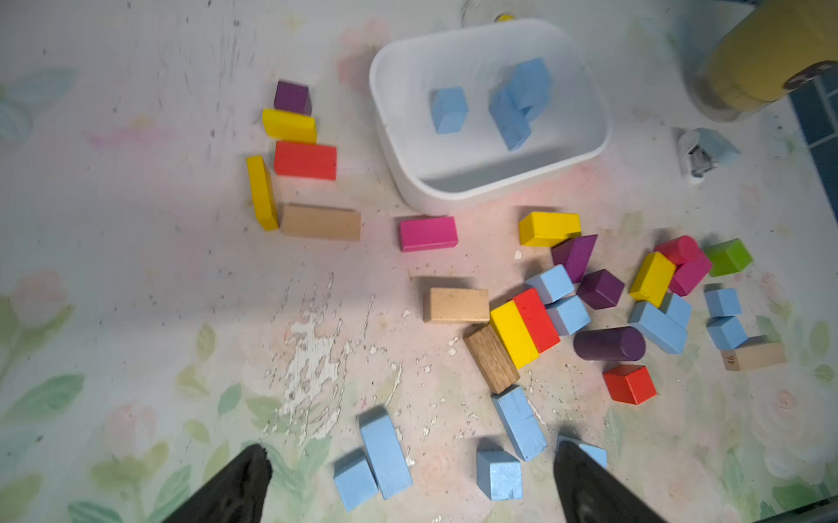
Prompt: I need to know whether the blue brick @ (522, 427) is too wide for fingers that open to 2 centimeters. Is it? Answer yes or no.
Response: Yes.

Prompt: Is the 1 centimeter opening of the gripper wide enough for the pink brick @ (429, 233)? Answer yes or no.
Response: No.

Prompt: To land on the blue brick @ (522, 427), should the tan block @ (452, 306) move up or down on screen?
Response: Down.

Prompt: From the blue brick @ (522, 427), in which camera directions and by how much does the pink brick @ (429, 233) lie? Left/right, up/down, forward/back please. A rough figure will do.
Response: Left 9 centimeters, up 18 centimeters and forward 2 centimeters.

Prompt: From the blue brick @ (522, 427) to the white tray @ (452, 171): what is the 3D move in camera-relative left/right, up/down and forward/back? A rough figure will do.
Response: Left 6 centimeters, up 25 centimeters and forward 5 centimeters.

